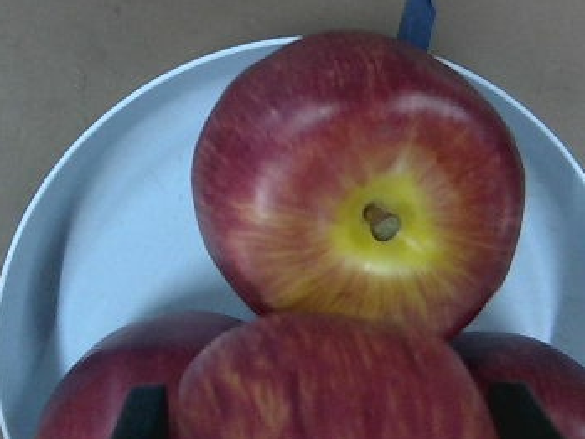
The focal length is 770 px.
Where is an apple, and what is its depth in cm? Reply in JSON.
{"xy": [359, 183], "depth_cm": 16.1}
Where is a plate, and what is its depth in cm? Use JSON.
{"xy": [106, 253], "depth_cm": 23.0}
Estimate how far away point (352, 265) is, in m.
0.16
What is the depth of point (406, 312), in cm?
16.6
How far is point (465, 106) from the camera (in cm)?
16.4
